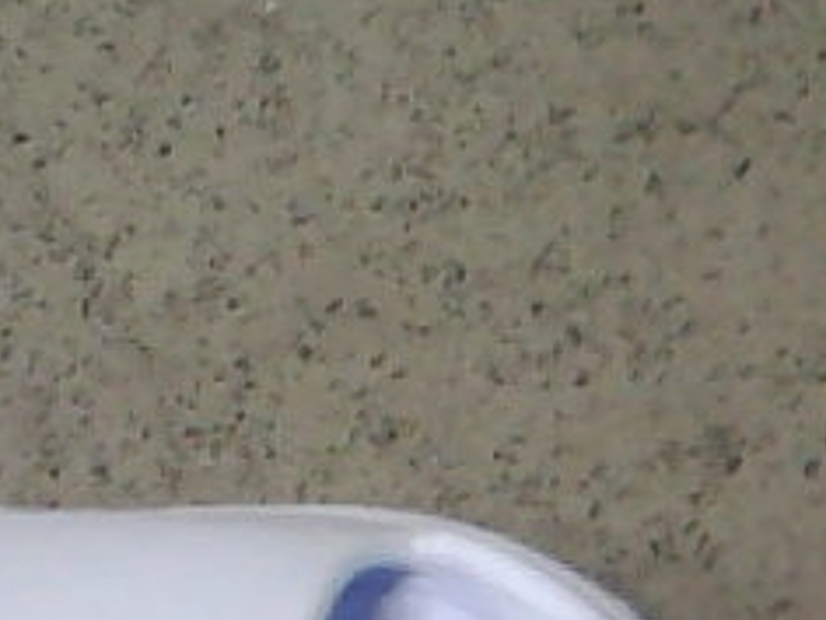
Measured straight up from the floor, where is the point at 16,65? It's 0.000 m up.
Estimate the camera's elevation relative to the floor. It's 0.204 m up.
